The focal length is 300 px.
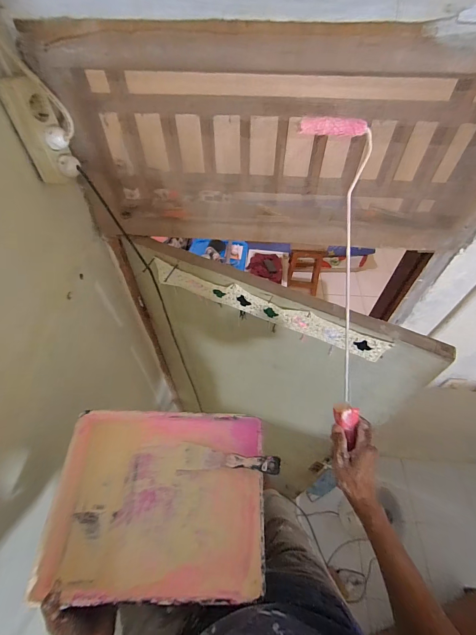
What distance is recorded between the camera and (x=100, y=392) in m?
0.960

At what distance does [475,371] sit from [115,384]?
146.8 centimetres

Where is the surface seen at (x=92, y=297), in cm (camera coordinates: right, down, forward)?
(-38.9, -5.3, 80.3)

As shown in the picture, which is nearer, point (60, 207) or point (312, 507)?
point (60, 207)

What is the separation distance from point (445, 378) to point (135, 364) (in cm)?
131.4

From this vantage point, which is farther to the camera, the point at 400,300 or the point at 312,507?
the point at 312,507

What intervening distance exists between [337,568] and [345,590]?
0.108m

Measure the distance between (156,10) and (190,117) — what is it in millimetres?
176

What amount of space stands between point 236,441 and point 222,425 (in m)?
0.041

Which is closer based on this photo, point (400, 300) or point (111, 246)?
point (111, 246)

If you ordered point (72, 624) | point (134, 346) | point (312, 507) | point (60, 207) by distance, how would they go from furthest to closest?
point (312, 507)
point (134, 346)
point (60, 207)
point (72, 624)

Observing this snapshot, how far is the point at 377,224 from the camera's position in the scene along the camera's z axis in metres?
0.777

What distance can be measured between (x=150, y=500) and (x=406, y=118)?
2.888 ft

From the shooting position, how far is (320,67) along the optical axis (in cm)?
49.2

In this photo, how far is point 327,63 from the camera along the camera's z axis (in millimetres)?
486

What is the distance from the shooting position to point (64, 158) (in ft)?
1.792

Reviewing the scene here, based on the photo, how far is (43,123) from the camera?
1.690 ft

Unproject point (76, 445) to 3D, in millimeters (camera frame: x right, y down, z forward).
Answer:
(-301, 239, 560)

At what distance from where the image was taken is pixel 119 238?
816 mm

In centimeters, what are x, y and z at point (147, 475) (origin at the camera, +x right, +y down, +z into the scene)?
(-17.5, 30.5, 57.9)

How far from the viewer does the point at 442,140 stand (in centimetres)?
62.0

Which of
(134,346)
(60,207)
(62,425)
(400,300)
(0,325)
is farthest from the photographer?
(134,346)

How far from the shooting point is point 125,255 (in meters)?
0.853
